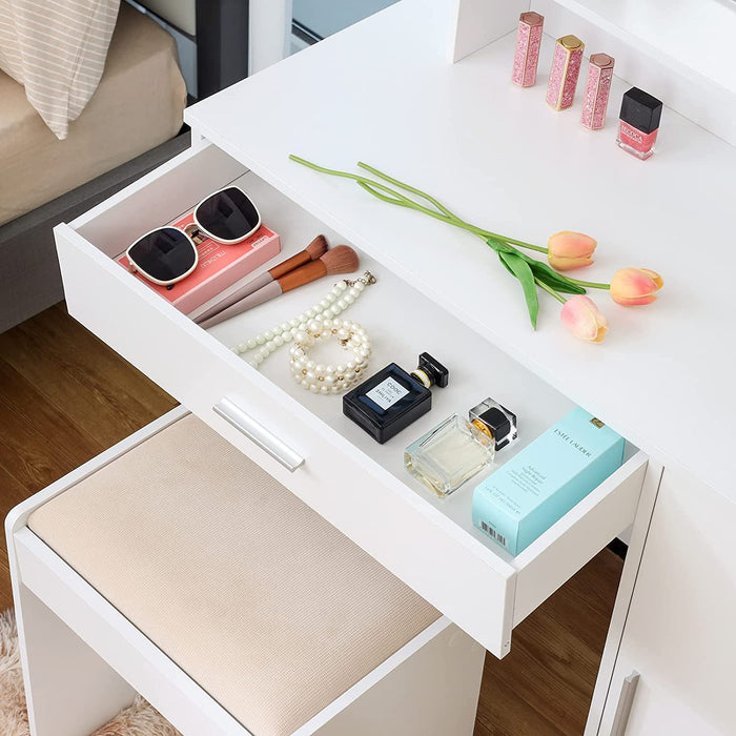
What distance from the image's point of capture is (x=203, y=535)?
4.37 ft

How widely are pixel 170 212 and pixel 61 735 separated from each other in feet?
2.45

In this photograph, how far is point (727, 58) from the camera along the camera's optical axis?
114cm

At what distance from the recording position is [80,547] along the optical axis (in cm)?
132

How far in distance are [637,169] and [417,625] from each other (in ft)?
1.76

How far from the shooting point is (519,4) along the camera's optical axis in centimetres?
143

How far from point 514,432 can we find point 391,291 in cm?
25

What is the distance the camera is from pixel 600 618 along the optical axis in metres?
1.83

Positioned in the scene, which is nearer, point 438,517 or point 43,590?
point 438,517

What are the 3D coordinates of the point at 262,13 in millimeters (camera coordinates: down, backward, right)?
(-556, -1894, -165)

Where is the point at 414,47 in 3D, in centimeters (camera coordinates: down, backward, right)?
(-38, -142, 6)

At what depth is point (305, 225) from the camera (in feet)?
4.56

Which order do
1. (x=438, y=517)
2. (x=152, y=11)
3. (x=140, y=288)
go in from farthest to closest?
(x=152, y=11) → (x=140, y=288) → (x=438, y=517)

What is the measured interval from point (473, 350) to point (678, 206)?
0.84 feet

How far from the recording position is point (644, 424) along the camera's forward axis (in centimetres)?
105

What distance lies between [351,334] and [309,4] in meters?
0.80

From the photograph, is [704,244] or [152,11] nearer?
[704,244]

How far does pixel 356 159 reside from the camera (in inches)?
50.6

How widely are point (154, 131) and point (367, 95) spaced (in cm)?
70

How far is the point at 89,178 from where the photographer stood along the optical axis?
6.30ft

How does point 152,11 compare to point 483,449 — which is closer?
point 483,449

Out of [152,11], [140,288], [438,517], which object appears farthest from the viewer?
[152,11]

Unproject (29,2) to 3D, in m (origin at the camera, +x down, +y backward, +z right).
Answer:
(-0.52, -1.71, -0.48)
